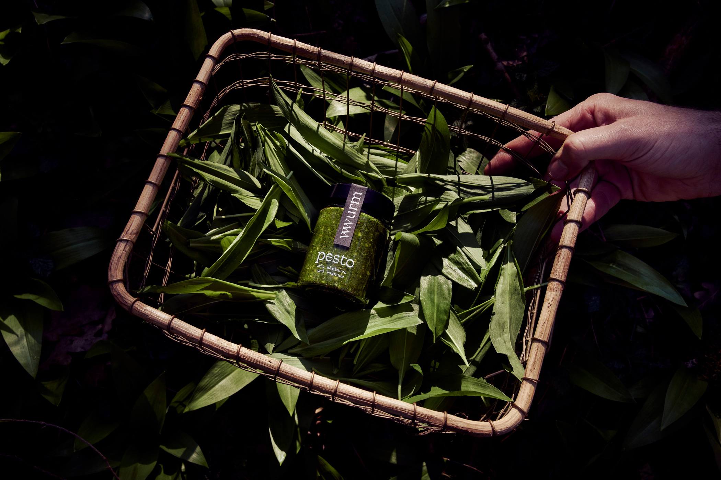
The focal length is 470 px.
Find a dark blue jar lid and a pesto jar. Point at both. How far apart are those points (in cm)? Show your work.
Dark blue jar lid: at (369, 202), depth ≈ 39.7 cm
Pesto jar: at (347, 247), depth ≈ 38.4 cm
Offset in the image plane ≈ 4.2 cm
Depth offset = 39.7 − 38.4 = 1.3 cm
Distance = √(offset in the image plane² + depth offset²) = √(4.2² + 1.3²) = 4.4 cm
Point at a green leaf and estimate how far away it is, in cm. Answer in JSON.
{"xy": [473, 186], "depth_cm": 45.3}
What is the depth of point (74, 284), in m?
0.546
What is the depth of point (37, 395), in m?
0.509
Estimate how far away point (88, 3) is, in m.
0.503
